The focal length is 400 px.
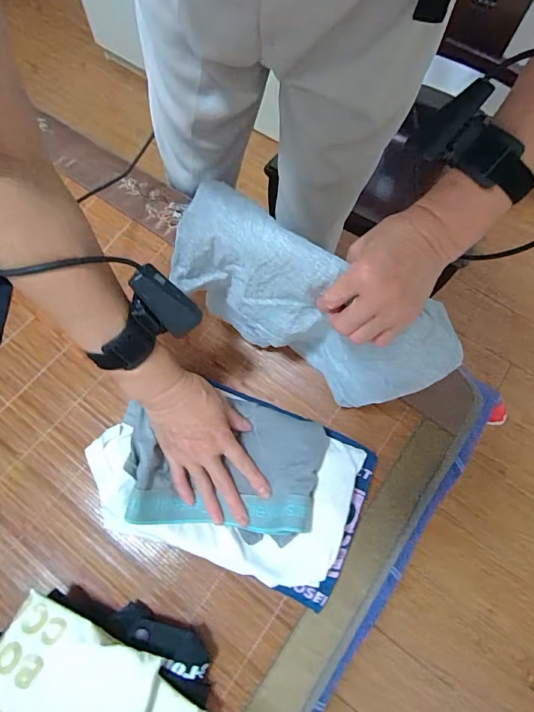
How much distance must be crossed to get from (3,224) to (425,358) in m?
0.363

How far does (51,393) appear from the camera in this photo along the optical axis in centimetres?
53.5

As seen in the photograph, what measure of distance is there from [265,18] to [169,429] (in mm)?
415

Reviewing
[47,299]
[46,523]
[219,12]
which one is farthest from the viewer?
[46,523]

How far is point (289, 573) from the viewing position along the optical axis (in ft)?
1.382

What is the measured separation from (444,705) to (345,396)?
81.3 cm

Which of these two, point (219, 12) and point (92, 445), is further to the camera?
point (92, 445)

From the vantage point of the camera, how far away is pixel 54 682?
37.4 centimetres

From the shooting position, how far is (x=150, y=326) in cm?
37.8

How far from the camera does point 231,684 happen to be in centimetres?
42.3

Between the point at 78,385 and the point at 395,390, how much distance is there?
40.4 centimetres

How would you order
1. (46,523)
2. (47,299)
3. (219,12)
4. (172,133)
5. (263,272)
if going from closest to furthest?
(47,299) < (263,272) < (219,12) < (46,523) < (172,133)

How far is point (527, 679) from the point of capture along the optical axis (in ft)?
2.840

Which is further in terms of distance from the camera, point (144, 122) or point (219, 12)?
point (144, 122)

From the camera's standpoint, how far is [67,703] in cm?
37.1

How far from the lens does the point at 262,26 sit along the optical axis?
1.305 feet

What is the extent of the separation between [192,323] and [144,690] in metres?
0.340

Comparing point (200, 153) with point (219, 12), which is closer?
point (219, 12)

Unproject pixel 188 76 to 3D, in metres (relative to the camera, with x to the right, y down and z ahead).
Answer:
(-0.101, -0.358, 0.517)

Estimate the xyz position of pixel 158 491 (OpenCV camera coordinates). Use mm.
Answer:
(-117, 147, 438)

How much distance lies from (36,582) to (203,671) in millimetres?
210

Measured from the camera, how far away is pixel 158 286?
36.5 cm

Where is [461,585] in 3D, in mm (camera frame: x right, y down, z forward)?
(444, 522, 921)
